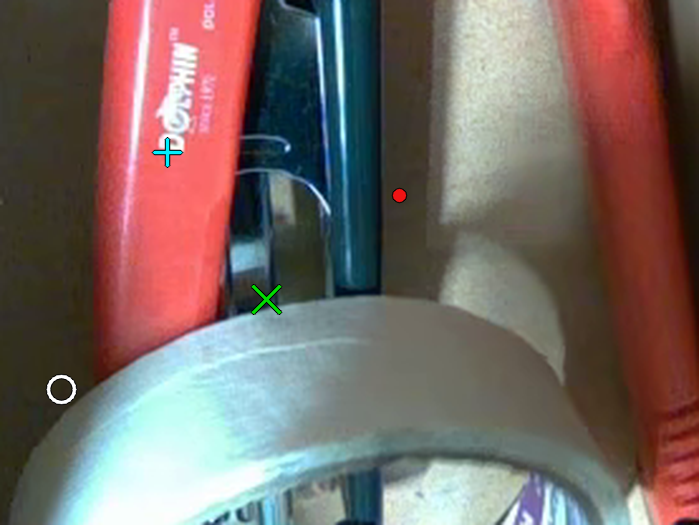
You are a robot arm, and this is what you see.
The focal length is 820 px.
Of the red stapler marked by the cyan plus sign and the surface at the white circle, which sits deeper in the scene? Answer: the surface at the white circle
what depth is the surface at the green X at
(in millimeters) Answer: 118 mm
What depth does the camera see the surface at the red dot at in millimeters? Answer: 133 mm
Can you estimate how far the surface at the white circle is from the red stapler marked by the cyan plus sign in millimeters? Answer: 55 mm
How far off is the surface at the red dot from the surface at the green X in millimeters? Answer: 29 mm
